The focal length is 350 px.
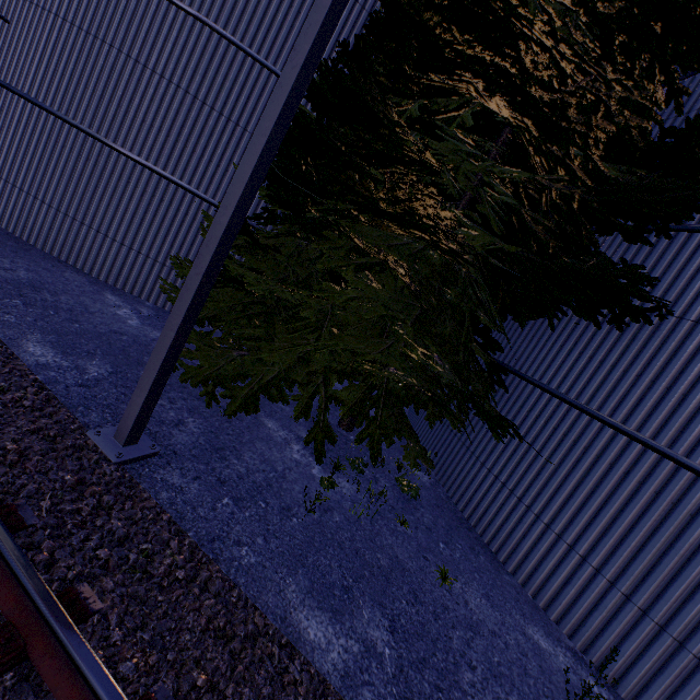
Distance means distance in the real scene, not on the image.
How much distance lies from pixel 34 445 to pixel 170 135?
7.21m

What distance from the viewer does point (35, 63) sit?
24.2 ft

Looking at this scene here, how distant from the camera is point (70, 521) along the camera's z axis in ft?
8.48

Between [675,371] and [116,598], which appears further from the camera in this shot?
[675,371]

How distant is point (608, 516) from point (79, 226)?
11.3 metres

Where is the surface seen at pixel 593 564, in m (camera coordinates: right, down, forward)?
(3.32, 2.93, 4.77)

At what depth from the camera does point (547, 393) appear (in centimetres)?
613

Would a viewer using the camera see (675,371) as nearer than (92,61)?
Yes

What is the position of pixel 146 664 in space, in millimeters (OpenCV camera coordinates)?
(-1187, 1830, 2037)

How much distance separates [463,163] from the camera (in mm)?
4840

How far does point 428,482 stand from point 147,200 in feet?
28.3

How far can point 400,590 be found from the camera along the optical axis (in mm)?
3932

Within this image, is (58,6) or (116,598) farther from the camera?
(58,6)

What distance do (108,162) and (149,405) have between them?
6892 millimetres

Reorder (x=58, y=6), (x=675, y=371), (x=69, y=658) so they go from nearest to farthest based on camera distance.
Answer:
(x=69, y=658) → (x=675, y=371) → (x=58, y=6)

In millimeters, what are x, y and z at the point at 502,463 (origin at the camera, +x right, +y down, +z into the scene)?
(2757, 2045, 6324)

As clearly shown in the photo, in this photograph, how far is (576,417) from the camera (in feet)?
18.3

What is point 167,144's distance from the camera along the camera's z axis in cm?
762

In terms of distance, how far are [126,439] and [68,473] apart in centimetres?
65

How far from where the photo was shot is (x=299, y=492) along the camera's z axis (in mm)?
4602

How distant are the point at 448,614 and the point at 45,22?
12742 mm

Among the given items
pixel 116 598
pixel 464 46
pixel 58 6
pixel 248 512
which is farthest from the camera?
pixel 58 6

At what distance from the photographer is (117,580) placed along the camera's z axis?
2.39 meters
